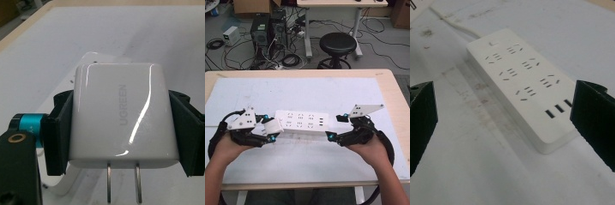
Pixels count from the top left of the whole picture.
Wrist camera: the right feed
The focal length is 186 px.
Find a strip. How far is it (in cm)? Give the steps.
Position in the image: (526, 83)
Edge pixels: (503, 104), (554, 66)
Apparent span = sqrt((554 - 503)^2 + (104 - 66)^2) = 64 px
Actual span: about 8.9 cm
Distance from the camera = focal length * actual span / apparent span = 186 * 8.9 / 64 = 25.9 cm
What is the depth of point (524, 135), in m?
0.23
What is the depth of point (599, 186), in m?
0.19
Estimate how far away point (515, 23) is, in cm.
39.3
